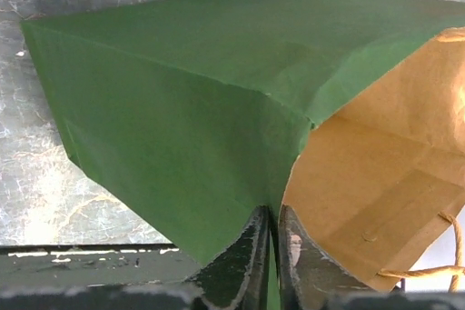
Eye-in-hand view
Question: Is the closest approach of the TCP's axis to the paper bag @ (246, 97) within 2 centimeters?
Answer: no

